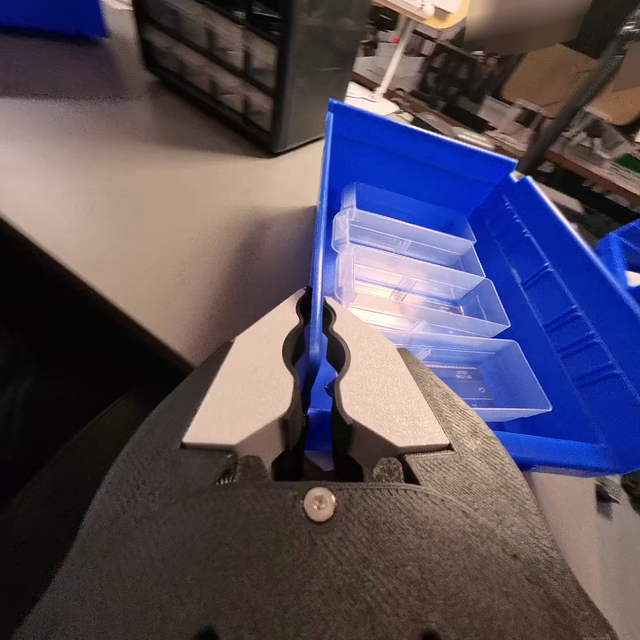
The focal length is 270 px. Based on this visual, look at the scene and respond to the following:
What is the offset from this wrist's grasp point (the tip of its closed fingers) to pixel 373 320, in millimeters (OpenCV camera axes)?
(45, 15, 67)

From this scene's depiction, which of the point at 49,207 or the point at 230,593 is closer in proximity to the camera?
the point at 230,593

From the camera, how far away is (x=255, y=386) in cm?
7.9

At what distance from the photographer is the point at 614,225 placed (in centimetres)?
281.1

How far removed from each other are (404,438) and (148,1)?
0.58 meters

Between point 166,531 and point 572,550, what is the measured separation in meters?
0.26

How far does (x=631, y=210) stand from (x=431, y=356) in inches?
77.97

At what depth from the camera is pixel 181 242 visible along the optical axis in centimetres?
24.5

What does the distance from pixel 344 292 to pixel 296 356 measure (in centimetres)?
12.5

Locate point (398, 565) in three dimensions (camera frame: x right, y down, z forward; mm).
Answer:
(13, 40, 43)

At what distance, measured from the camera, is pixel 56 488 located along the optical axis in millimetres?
201

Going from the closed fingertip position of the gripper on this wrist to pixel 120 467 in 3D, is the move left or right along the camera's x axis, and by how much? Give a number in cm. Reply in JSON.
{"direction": "left", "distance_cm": 4.3}

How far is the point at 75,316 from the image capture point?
0.32 metres

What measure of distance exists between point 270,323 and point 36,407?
1.045 ft

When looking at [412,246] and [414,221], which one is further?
[414,221]

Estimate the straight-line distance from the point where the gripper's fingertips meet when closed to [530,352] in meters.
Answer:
0.19

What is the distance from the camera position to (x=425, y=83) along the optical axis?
1625 mm

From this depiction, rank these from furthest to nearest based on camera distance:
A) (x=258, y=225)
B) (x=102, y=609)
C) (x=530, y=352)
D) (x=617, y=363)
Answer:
(x=258, y=225), (x=530, y=352), (x=617, y=363), (x=102, y=609)

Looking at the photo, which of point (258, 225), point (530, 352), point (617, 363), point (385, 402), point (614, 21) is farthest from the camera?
point (614, 21)

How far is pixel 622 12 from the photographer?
3.449 feet

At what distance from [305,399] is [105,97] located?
47.7 cm

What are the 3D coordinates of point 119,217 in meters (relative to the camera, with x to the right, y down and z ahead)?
(-0.180, -0.092, 0.242)

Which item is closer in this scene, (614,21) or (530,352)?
(530,352)

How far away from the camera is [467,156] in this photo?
27.8 cm

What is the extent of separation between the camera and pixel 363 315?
0.723 feet

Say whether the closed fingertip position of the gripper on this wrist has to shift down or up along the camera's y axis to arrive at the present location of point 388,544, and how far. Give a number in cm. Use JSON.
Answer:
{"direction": "down", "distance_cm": 5.3}

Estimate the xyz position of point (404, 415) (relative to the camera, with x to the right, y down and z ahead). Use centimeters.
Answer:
(2.3, 2.6, 7.2)
